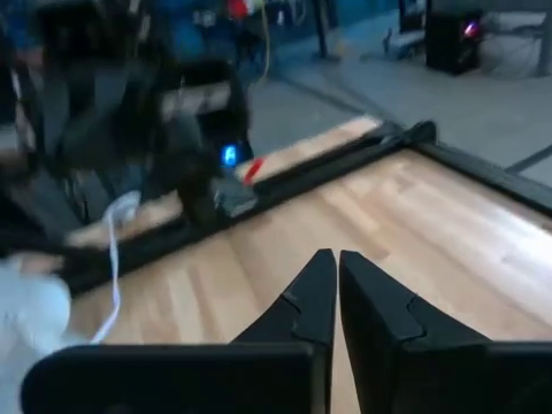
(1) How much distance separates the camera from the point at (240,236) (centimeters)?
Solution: 56.5 centimeters
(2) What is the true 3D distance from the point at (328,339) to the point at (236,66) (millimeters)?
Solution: 235 millimeters
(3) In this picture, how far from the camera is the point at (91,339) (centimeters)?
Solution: 46.9 centimeters
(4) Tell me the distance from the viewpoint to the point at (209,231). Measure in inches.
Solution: 22.9 inches
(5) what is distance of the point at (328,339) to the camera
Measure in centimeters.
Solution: 6.1 centimeters
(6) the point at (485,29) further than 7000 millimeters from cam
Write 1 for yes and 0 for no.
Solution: 0
